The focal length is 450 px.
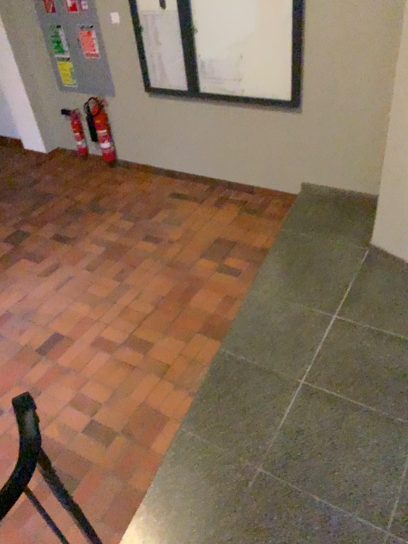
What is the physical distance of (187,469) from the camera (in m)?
2.14

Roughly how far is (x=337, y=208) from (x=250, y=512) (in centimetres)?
255

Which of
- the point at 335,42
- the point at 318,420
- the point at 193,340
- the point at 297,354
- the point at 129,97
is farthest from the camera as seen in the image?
the point at 129,97

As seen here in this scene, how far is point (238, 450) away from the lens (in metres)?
2.18

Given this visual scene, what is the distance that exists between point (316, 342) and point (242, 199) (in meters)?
1.96

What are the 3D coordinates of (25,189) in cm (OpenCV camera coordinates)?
(-192, -83, 491)

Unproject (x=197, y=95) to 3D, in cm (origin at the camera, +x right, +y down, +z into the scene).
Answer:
(-5, -150, 400)

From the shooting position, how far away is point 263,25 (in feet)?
11.0

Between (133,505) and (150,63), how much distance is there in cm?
353

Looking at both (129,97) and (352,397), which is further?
(129,97)

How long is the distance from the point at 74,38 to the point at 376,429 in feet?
14.0

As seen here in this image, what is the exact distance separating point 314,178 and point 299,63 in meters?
0.95

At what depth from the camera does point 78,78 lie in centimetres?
480

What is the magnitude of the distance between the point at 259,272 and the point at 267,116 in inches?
55.8

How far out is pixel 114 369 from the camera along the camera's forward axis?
2.85 metres

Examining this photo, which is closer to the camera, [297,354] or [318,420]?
[318,420]

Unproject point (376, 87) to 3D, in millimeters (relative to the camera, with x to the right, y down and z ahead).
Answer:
(1227, -1270, 3221)

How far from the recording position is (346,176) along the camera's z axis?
3.76 m

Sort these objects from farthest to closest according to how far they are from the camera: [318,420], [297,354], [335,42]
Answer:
[335,42], [297,354], [318,420]

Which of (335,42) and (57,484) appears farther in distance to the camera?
(335,42)

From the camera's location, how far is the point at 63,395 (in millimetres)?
2727

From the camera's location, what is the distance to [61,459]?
2383 mm

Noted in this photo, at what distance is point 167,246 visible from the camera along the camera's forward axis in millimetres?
3809
